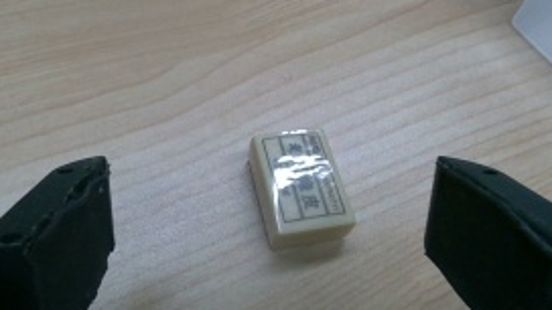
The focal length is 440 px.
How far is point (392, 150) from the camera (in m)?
0.147
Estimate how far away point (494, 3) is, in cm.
18.9
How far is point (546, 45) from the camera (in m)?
0.170
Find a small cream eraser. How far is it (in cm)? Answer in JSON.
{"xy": [303, 201], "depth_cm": 12.1}
